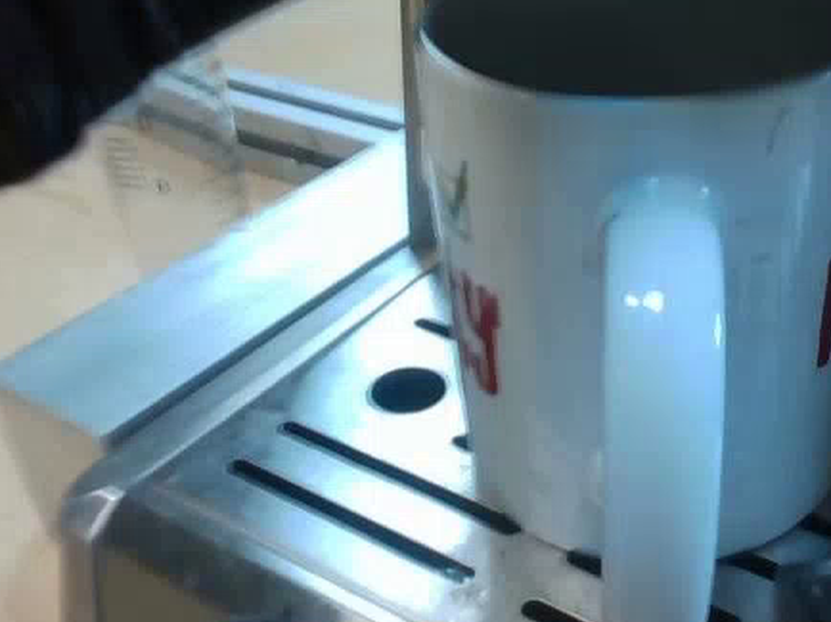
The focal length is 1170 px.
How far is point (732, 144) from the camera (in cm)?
16.7
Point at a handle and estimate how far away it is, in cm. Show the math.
Position in the image: (665, 303)
Edges: (606, 416), (722, 416)
Size in pixels = 722 − 606 = 116 px
Physical size ≈ 1.5 cm
Depth = focal length × physical size / size in pixels = 1170 × 1.5 / 116 = 15.1 cm
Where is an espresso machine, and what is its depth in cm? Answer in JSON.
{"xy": [240, 439], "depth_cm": 25.8}
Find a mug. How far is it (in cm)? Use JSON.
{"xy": [655, 117], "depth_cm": 16.4}
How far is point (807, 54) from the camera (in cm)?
17.2
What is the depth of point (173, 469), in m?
0.251
